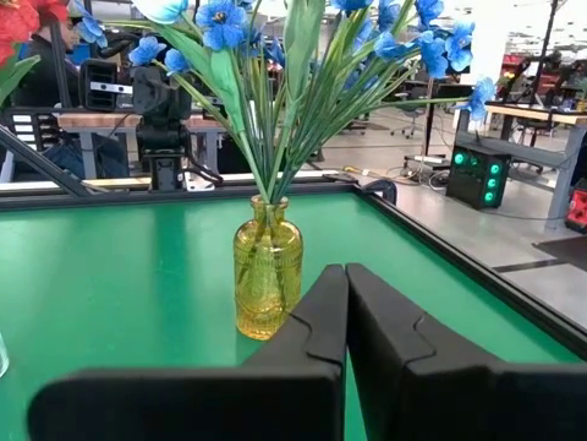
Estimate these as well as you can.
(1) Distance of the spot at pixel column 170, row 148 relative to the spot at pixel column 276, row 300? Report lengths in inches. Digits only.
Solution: 17.1
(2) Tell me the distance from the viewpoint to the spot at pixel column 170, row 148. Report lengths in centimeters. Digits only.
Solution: 68.9
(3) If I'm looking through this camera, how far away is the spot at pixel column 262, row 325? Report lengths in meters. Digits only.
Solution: 0.362
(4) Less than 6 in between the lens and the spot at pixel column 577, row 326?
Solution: no
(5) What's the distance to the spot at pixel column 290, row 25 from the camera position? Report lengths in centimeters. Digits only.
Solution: 27.5
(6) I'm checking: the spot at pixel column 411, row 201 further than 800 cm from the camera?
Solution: no
